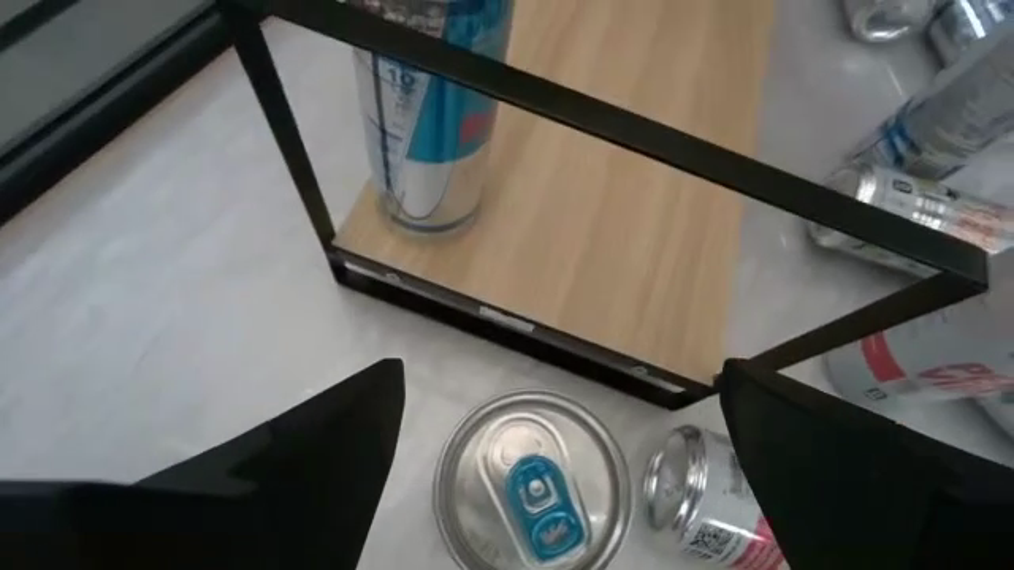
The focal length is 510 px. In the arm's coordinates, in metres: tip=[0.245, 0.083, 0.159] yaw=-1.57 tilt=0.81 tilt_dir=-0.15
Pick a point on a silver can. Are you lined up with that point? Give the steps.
Silver can: at (699, 496)
Where the gripper would land if it went straight down: (530, 413)
Offset right in the picture ≈ 0.087 m
Offset up in the picture ≈ -0.015 m
Picture right, in the arm's axes = (cos(yaw), sin(yaw)) = (cos(-1.57), sin(-1.57)) = (0.001, -1.000)
Picture up, in the arm's axes = (-sin(yaw), cos(yaw)) = (1.000, 0.001)
Move = offset right × picture right + offset up × picture up = 0.087 × (0.001, -1.000) + (-0.015) × (1.000, 0.001) = (-0.015, -0.087) m
Goal = tip + move = (0.245, 0.083) + (-0.015, -0.087) = (0.230, -0.004) m
Distance to move = √((-0.015)² + (-0.087)²) = 0.088 m
Lined up (within 0.02 m)? 0.088 ≥ 0.02, so no
